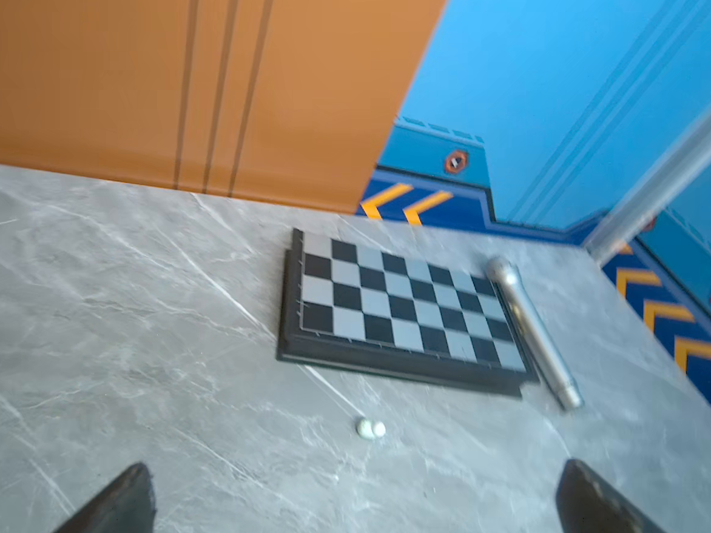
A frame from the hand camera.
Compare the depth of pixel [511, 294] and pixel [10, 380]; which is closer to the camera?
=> pixel [10, 380]
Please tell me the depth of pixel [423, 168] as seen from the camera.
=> 65.4 cm
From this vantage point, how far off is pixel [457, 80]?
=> 55.9 cm
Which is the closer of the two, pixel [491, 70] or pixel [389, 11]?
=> pixel [389, 11]
